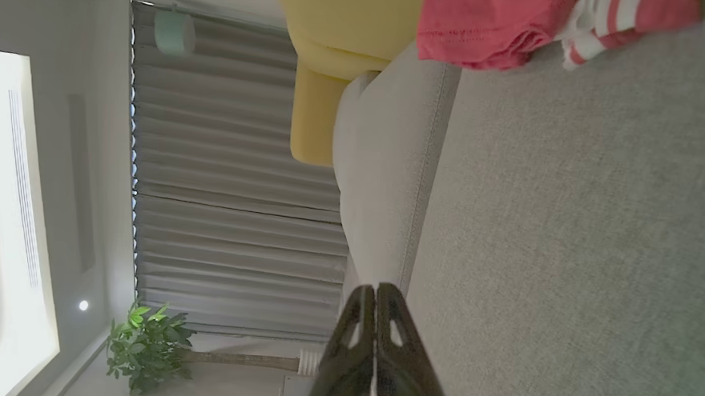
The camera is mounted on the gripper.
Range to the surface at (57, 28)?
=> 115.0 inches
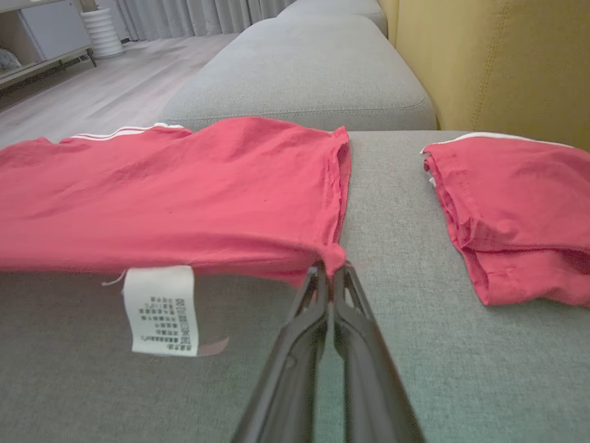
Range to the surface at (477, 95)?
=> 18.3 inches
